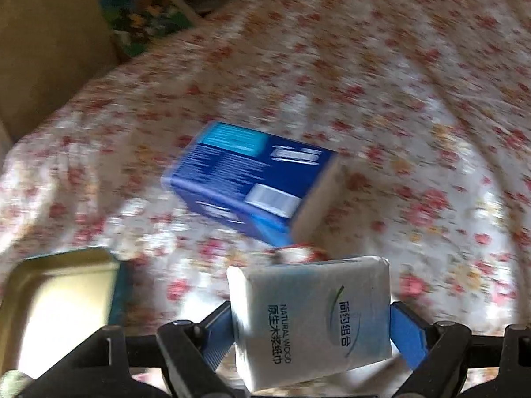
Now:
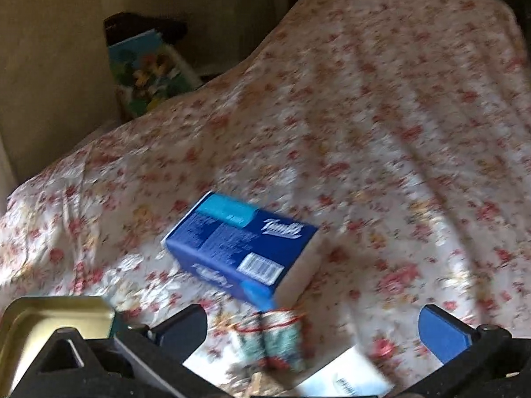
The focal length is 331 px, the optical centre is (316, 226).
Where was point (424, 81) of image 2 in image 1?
[439, 6]
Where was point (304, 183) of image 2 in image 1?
[316, 108]
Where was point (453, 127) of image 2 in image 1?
[473, 52]
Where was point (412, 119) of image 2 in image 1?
[428, 43]
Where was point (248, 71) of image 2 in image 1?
[250, 1]
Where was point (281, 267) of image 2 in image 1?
[296, 198]
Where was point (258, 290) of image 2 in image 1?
[272, 224]
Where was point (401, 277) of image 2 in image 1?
[428, 207]
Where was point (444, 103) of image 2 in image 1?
[462, 28]
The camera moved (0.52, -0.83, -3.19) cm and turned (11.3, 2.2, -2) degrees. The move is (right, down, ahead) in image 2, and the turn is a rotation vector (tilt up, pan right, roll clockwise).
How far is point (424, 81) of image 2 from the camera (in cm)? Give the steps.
Same point in image 1: (439, 6)
Lens distortion: too large to triangulate
Depth by eye ≈ 64.8 cm
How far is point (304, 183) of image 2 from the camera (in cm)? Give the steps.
Same point in image 1: (316, 108)
Lens distortion: too large to triangulate
Depth by eye ≈ 47.7 cm
